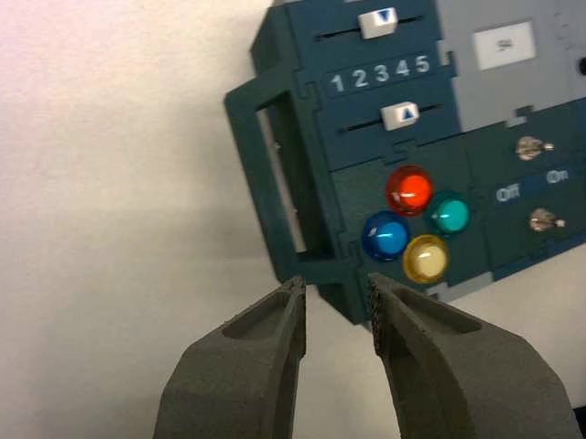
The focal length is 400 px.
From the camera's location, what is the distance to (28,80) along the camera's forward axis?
0.917 ft

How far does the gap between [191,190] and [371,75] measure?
0.158 meters

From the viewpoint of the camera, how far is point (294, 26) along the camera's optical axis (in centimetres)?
23.2

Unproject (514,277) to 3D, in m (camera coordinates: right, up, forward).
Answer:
(0.226, -0.060, 0.393)

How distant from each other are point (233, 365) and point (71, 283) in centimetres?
26.9

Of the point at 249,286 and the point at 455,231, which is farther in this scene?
the point at 249,286

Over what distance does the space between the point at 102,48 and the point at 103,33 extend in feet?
0.036

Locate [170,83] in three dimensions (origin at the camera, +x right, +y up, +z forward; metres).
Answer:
(-0.091, 0.102, 0.300)

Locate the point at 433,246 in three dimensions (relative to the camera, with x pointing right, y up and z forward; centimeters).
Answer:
(9.4, -1.8, 26.1)

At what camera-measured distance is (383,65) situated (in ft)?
0.814

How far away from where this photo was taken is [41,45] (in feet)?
0.916

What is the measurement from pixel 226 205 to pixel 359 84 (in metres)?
0.140

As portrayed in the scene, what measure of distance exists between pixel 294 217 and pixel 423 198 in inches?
4.12

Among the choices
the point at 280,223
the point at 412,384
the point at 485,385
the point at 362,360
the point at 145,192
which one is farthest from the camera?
the point at 362,360

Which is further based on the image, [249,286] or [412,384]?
[249,286]

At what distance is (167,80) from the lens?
0.983ft

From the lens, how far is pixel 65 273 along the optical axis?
0.297 metres

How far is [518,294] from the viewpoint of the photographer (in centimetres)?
39.7

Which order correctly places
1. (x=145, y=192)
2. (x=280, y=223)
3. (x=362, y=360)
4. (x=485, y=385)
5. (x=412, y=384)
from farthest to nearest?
(x=362, y=360) → (x=145, y=192) → (x=280, y=223) → (x=412, y=384) → (x=485, y=385)

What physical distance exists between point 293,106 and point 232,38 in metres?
0.109

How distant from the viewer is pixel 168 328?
31.8 centimetres

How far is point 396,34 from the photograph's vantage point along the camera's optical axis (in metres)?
0.248

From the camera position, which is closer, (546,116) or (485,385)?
(485,385)
